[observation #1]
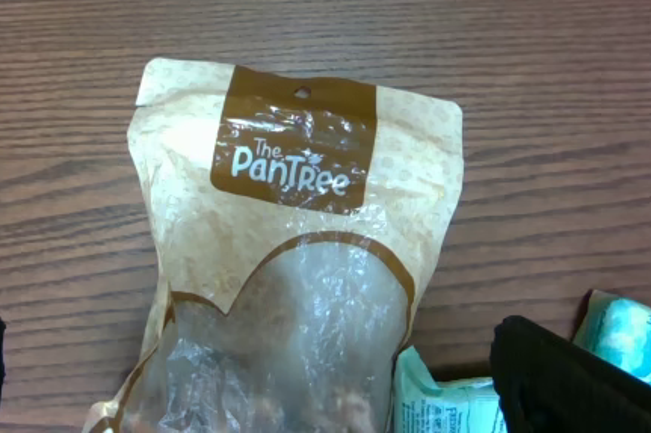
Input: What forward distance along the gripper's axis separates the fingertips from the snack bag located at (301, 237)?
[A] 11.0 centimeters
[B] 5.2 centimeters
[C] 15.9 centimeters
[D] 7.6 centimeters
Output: A
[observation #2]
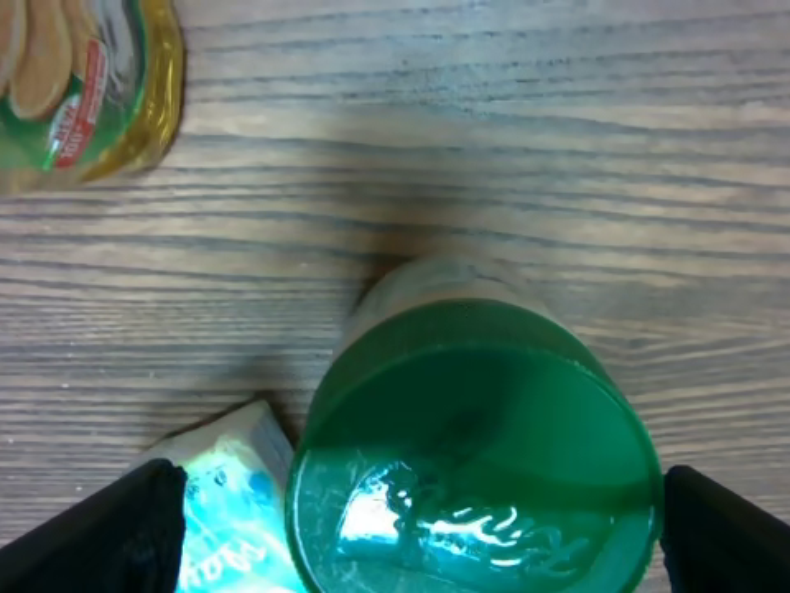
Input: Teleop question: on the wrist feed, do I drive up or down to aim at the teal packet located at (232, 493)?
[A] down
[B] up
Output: A
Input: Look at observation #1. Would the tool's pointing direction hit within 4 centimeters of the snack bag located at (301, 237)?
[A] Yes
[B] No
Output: B
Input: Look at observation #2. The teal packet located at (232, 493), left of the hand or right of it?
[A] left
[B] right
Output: A
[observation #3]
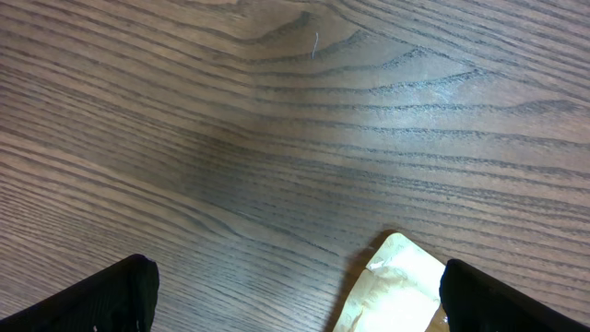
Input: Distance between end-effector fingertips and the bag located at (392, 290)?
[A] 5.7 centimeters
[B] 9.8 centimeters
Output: B
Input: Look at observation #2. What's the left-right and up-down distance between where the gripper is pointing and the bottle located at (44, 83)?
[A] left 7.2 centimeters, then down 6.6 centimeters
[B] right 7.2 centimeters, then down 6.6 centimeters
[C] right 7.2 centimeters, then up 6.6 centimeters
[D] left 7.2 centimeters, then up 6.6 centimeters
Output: D
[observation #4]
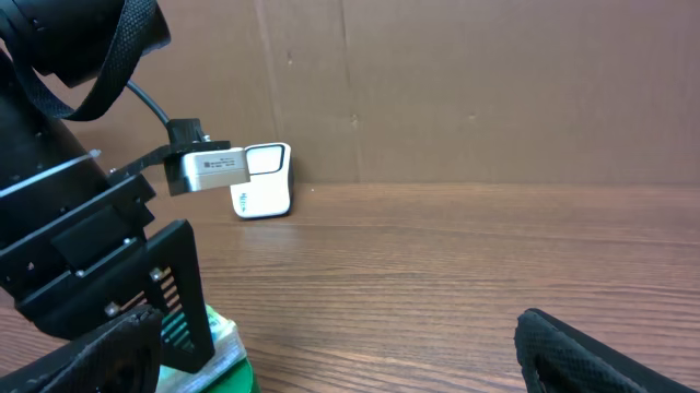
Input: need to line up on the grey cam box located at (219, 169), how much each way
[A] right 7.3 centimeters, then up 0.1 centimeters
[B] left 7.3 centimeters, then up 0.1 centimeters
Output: B
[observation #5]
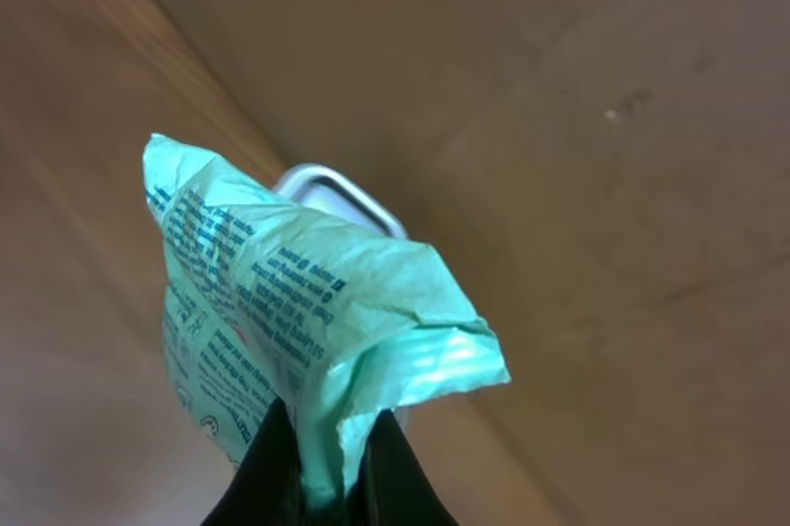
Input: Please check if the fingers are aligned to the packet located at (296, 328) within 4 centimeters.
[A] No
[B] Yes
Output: B
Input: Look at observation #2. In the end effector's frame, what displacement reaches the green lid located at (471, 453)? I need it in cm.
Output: right 0.6 centimeters, then up 1.4 centimeters, then back 0.6 centimeters
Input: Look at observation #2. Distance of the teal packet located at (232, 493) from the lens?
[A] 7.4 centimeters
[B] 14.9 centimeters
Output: B
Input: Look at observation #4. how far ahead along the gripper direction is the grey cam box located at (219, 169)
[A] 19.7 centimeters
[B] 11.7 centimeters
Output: B
